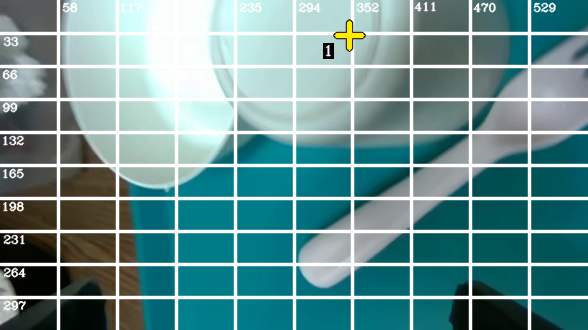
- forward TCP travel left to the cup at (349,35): 3 cm
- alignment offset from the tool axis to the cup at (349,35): right: 2 cm; up: 5 cm
